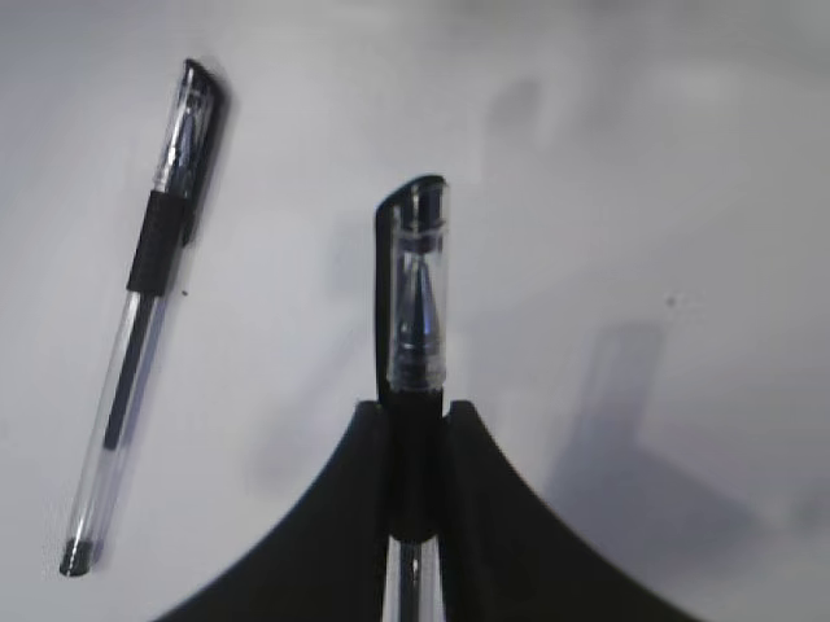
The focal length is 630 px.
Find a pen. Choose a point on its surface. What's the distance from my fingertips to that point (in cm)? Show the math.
Where the fingertips would meet: pixel (411, 419), depth ~ 12.1 cm
Pen: pixel (179, 171), depth ~ 18.8 cm
Ahead = object depth - fingertip depth = 18.8 - 12.1 = 6.7 cm
Right of the fingertips ~ -6.9 cm
Down from the fingertips ~ -5.9 cm
Total distance = sqrt(ahead**2 + right**2 + down**2) = sqrt(6.7**2 + (-6.9)**2 + (-5.9)**2) = 11.3 cm
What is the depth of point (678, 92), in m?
0.18
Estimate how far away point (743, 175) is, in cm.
18.1
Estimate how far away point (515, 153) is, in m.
0.19
